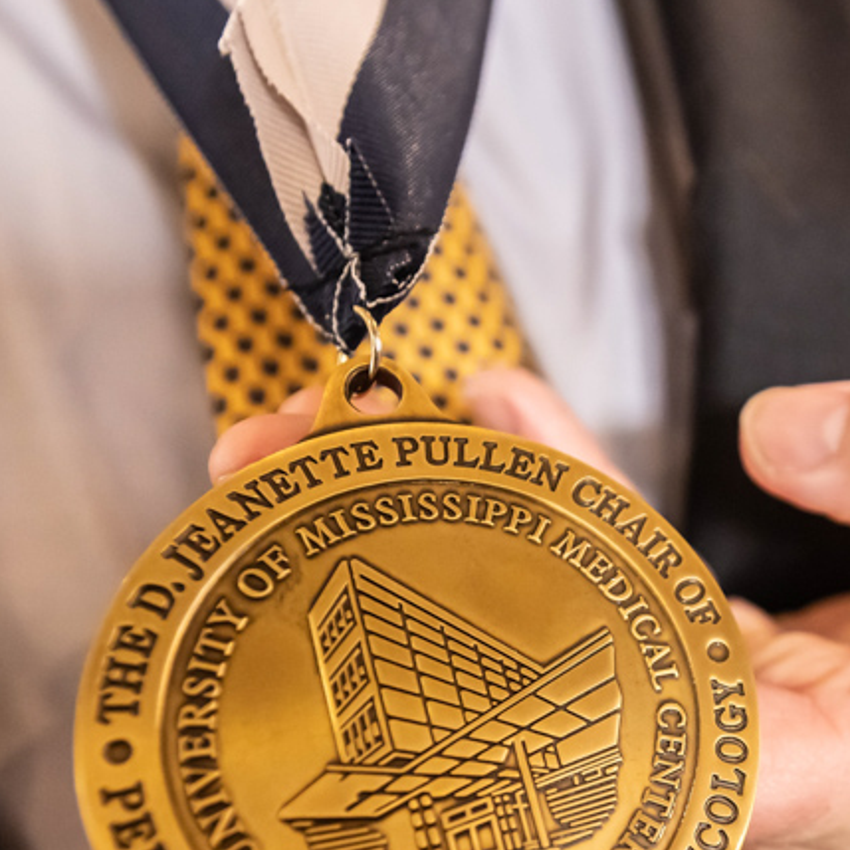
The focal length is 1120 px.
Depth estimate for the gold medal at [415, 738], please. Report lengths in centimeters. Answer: Approx. 12.5cm
